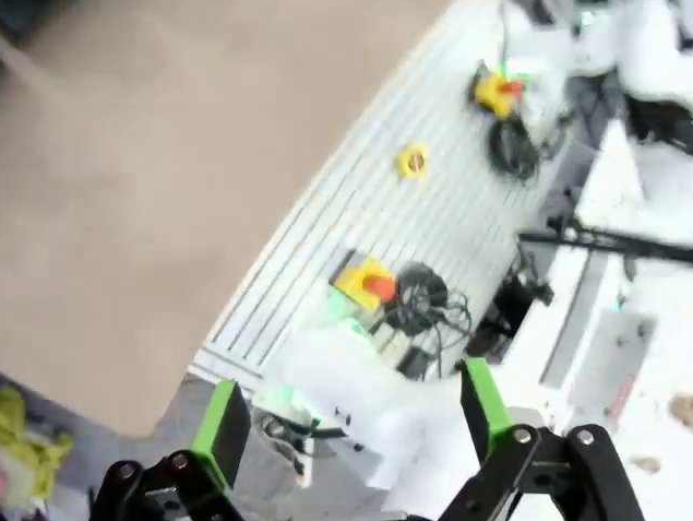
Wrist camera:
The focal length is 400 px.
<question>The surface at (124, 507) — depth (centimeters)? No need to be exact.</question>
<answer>7 centimeters</answer>
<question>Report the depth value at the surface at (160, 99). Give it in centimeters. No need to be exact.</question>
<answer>36 centimeters</answer>
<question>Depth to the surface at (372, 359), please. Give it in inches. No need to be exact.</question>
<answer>23 inches</answer>
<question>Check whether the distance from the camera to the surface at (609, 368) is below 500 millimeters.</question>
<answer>no</answer>
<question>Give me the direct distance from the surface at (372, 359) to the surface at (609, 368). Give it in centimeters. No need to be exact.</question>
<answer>87 centimeters</answer>
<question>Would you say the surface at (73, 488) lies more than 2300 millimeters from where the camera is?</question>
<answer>no</answer>
